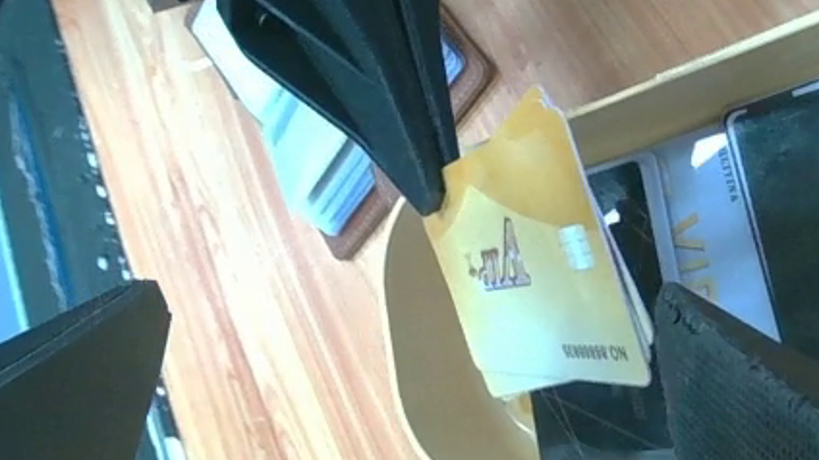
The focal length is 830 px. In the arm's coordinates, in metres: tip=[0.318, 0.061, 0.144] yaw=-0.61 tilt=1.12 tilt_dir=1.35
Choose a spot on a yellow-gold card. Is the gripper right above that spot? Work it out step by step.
Yellow-gold card: at (551, 312)
Where the gripper would land: (535, 300)
Gap right in the image ≈ 0.005 m
Gap up in the image ≈ -0.003 m
Image right, in the arm's axes = (cos(yaw), sin(yaw)) = (cos(-0.61), sin(-0.61)) = (0.820, -0.573)
Image up, in the arm's axes = (-sin(yaw), cos(yaw)) = (0.573, 0.820)
Move = gap right × image right + gap up × image up = 0.005 × (0.820, -0.573) + (-0.003) × (0.573, 0.820) = (0.002, -0.005) m
Goal = tip + move = (0.318, 0.061) + (0.002, -0.005) = (0.320, 0.056) m
Distance to move = √(0.002² + (-0.005)²) = 0.005 m
Lined up (within 0.02 m)? 0.005 < 0.02, so yes
